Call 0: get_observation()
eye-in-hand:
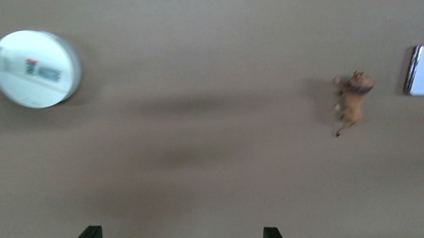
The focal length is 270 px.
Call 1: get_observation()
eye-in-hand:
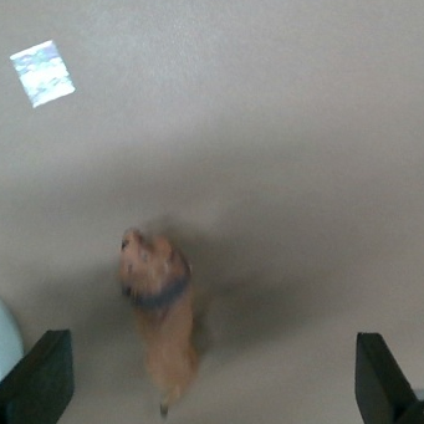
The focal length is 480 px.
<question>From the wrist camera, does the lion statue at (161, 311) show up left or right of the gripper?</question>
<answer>Left</answer>
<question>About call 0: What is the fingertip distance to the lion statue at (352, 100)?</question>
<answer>Approx. 0.40 metres</answer>
